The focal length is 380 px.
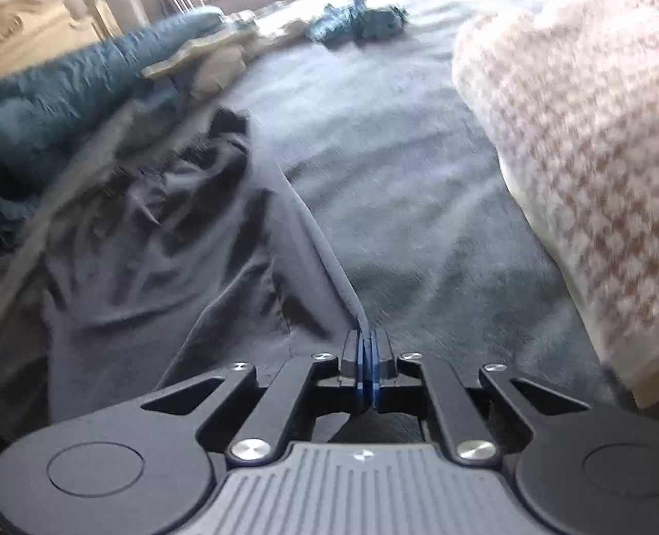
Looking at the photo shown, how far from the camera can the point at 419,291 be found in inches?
9.25

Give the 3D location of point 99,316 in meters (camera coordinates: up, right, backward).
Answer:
(-0.049, -0.227, -0.324)

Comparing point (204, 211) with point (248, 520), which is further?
point (204, 211)

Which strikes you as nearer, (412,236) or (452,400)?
(452,400)

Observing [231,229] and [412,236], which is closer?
[412,236]

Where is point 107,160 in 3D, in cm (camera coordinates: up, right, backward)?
(23.0, -49.9, -71.8)

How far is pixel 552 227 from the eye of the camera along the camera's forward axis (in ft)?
0.54

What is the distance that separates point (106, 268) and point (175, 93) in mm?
441

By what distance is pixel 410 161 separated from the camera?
31.7cm

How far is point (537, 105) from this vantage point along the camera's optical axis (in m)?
0.17

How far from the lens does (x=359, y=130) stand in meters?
0.38

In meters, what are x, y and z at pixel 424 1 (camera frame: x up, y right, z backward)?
(0.578, 0.194, -0.661)

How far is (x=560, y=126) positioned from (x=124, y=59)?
138.7 centimetres

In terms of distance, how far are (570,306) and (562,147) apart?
0.308ft

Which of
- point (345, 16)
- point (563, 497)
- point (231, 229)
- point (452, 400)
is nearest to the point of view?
point (563, 497)

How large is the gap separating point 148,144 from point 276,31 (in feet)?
1.28

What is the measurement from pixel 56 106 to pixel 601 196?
1.27 metres

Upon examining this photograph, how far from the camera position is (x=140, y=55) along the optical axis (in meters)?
1.09

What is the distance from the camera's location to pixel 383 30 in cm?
55.4

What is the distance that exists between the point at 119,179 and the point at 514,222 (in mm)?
542

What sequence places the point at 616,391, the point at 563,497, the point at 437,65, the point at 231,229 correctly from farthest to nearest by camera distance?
1. the point at 437,65
2. the point at 231,229
3. the point at 616,391
4. the point at 563,497

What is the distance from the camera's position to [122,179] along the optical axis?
510mm

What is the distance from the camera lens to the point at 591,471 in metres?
0.05
